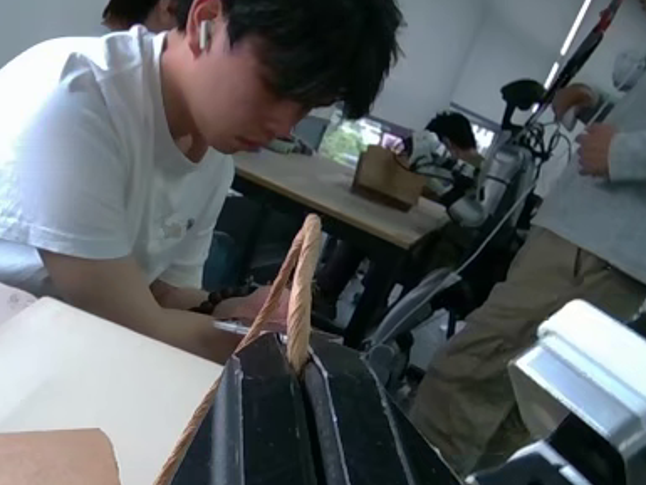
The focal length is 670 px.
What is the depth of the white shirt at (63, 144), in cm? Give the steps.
Real size ≈ 24.1 cm
Opposite edges: (58, 40), (70, 254)
Size in the image = √((70 - 58)² + (254 - 40)²) = 214 px
Depth = focal length × real size / size in the image = 670 × 24.1 / 214 = 75.5 cm
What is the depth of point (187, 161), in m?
0.87
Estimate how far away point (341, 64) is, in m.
0.66
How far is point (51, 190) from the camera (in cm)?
70.5
